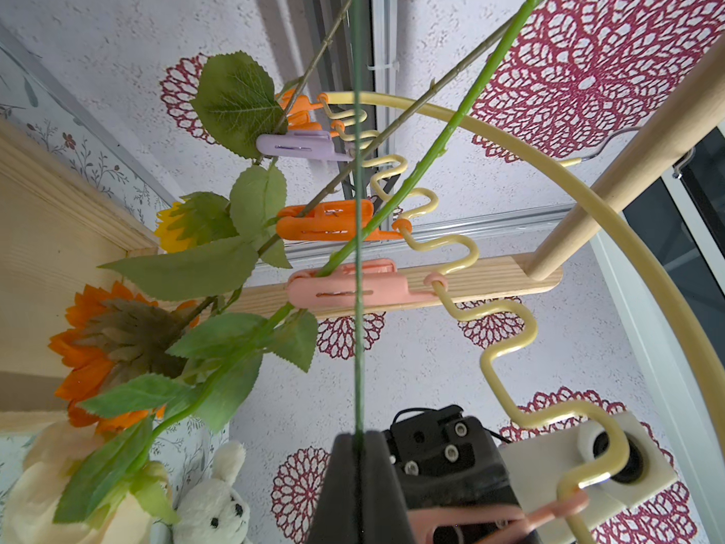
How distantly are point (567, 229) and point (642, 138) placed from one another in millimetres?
116

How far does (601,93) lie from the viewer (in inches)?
21.73

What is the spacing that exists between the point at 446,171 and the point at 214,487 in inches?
26.69

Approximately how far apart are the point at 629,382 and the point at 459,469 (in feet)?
2.643

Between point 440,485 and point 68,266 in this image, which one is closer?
point 440,485

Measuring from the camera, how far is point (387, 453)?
85mm

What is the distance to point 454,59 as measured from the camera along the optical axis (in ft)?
1.553

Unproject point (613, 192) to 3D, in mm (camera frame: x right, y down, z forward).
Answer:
(186, -55, 250)

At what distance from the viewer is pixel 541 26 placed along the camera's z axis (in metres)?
0.439

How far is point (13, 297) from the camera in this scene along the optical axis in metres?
0.342

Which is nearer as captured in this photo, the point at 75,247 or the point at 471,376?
the point at 75,247

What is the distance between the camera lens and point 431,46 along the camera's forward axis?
452 mm

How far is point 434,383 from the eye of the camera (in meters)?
0.802

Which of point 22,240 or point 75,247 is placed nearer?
point 22,240

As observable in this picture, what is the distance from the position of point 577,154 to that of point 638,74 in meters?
0.183

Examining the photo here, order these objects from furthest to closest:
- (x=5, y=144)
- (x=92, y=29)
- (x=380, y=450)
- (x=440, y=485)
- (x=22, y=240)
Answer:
(x=92, y=29) → (x=22, y=240) → (x=5, y=144) → (x=440, y=485) → (x=380, y=450)

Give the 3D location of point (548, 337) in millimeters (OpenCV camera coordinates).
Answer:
(437, 143, 810)

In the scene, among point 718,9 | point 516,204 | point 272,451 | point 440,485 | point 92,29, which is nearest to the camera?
point 440,485

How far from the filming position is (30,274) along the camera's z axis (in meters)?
0.361

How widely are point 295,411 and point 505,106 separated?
0.728m

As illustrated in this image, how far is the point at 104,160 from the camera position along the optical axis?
481mm

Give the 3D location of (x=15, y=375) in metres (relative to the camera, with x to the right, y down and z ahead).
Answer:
(-0.332, 0.093, 0.339)

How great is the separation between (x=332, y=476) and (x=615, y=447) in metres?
0.153
